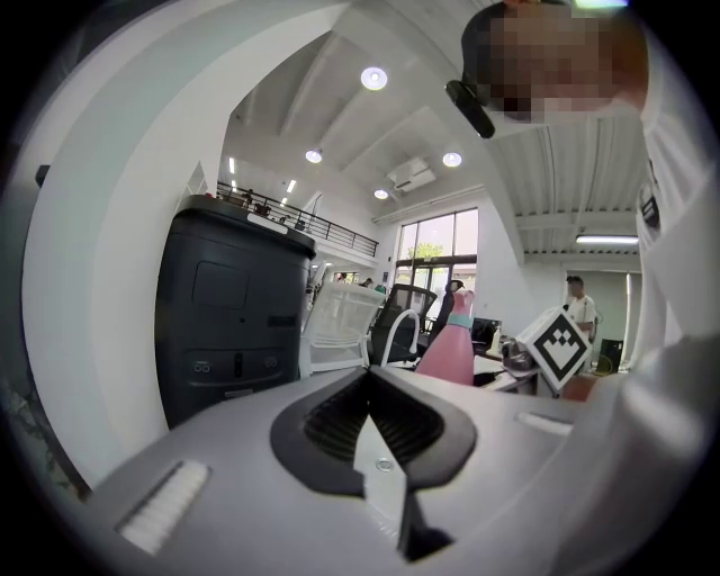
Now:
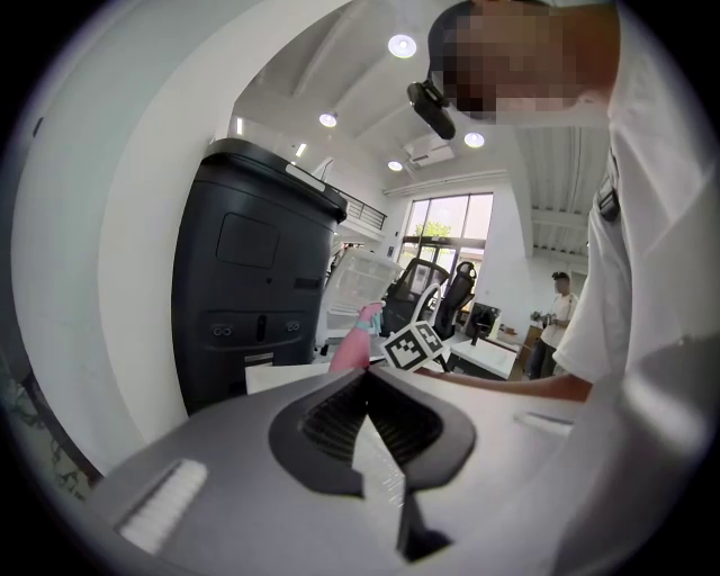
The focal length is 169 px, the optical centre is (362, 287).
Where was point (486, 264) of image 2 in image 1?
[480, 278]
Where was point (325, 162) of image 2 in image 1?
[315, 197]
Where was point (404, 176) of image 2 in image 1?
[390, 203]
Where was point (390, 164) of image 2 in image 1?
[376, 193]
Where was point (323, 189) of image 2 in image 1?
[286, 232]
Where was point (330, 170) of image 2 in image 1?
[320, 204]
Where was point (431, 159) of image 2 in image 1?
[414, 184]
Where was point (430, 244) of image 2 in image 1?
[423, 265]
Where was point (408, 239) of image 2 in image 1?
[402, 262]
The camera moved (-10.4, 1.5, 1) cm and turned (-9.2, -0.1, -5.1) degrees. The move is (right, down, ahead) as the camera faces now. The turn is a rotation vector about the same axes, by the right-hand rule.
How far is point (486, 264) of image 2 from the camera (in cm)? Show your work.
Match in image 1: (480, 278)
Lens distortion: too large to triangulate
Depth by eye ≈ 383.8 cm
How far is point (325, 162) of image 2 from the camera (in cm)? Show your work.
Match in image 1: (315, 197)
Lens distortion: too large to triangulate
Depth by eye ≈ 475.4 cm
